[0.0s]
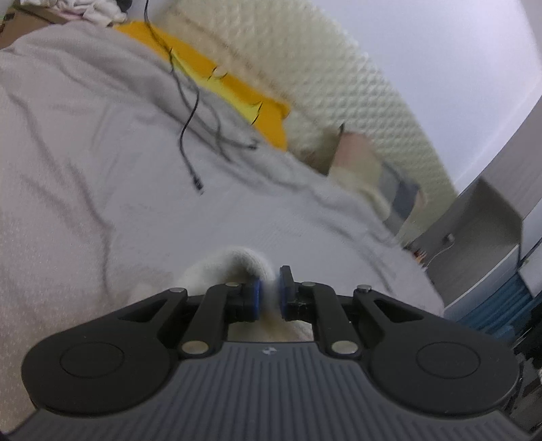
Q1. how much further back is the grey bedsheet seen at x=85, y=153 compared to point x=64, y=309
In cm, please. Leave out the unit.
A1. 10.8

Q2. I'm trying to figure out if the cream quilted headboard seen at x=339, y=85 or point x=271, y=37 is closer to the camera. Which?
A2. point x=271, y=37

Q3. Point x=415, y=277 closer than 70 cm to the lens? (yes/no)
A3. No

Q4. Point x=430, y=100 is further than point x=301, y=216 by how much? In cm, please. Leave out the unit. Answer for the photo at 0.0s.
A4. 47.1

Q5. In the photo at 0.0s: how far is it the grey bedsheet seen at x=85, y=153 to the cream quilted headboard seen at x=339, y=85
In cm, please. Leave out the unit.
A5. 95.4

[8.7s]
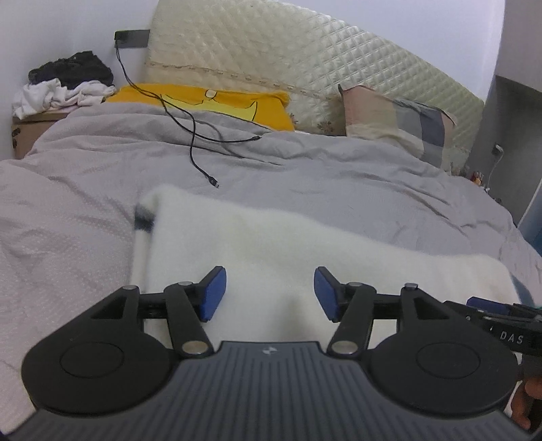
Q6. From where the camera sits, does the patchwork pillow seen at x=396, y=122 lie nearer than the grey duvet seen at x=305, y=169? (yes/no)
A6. No

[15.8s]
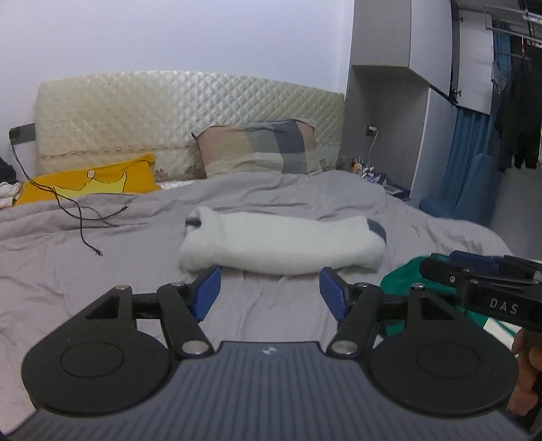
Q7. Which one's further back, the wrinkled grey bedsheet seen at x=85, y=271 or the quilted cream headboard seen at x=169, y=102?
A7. quilted cream headboard

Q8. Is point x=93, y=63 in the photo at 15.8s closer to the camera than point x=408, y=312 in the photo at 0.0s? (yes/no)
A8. No

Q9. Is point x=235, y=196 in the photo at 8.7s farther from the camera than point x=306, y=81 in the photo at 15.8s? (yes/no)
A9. No

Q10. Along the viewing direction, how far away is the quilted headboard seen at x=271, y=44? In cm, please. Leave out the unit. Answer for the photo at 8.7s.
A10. 86.9

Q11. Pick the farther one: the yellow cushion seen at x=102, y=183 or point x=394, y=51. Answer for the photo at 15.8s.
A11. point x=394, y=51

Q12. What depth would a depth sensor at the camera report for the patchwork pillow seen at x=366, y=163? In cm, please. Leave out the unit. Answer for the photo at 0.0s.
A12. 96.6

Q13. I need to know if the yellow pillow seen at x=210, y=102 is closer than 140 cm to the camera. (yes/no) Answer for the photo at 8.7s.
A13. Yes

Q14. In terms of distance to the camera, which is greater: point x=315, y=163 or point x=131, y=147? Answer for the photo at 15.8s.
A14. point x=315, y=163

